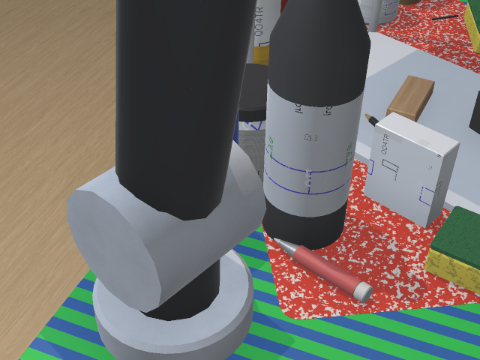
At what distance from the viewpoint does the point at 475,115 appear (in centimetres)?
71.1

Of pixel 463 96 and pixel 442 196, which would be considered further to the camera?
pixel 463 96

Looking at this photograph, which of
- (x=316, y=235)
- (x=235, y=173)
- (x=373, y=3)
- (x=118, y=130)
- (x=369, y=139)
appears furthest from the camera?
(x=373, y=3)

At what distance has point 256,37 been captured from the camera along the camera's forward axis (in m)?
0.789

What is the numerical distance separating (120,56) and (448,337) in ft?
1.102

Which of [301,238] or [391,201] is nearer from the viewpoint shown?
[301,238]

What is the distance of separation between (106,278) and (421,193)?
294mm

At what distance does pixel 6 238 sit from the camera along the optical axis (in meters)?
1.871

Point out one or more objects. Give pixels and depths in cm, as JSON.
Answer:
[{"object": "marker", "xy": [328, 271], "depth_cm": 54.7}]

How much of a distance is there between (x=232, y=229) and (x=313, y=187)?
0.117 m

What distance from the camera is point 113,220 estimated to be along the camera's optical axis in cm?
40.7

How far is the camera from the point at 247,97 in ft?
1.903

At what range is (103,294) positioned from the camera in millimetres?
498

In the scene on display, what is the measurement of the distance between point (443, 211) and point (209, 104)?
35.3 cm

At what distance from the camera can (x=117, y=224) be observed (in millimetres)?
406

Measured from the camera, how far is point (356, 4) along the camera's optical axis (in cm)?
47.1

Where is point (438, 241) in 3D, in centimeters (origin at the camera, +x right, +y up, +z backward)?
(16.5, -5.1, -54.9)

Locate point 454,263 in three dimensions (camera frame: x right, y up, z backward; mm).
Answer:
(177, -69, -542)
